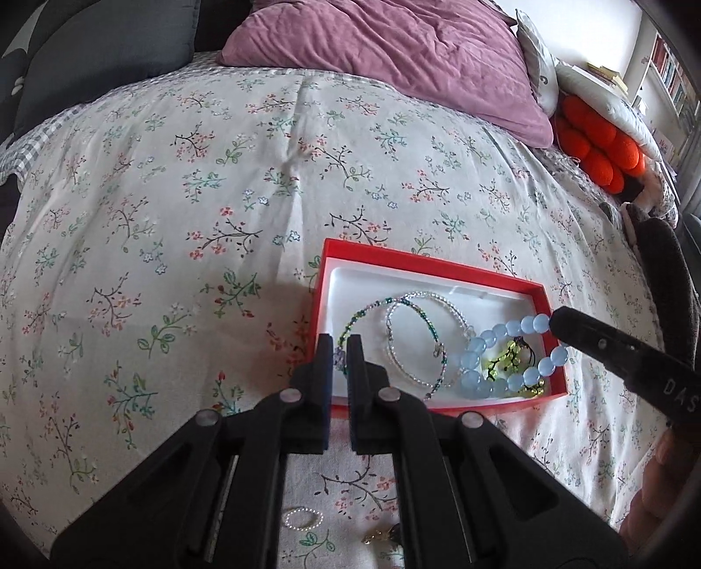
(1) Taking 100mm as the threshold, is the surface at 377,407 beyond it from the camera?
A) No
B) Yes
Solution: A)
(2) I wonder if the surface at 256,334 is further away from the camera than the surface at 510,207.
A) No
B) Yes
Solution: A)
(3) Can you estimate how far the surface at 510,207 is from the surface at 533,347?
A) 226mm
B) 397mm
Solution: A)
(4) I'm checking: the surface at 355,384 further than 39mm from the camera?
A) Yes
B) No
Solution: A)
